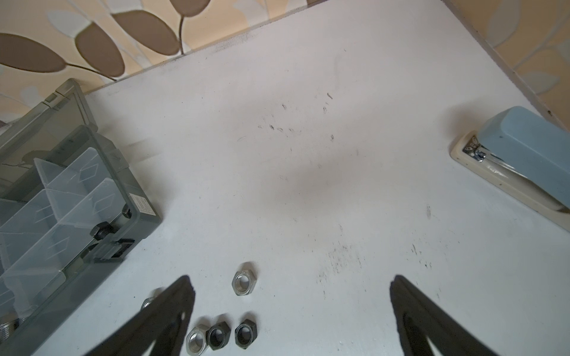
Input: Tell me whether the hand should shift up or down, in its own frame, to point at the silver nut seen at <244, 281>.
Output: down
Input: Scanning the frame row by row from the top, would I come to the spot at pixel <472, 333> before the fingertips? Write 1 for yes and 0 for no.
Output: 0
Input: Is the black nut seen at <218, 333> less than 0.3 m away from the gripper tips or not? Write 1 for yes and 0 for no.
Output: 1
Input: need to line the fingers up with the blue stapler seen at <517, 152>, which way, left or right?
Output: right
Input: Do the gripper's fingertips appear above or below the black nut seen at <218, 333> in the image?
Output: above
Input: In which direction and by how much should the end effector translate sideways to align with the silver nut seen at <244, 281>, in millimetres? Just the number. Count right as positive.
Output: -56
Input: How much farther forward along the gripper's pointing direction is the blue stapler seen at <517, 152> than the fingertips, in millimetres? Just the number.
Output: 111
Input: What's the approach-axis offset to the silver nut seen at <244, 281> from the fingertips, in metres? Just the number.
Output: 0.098
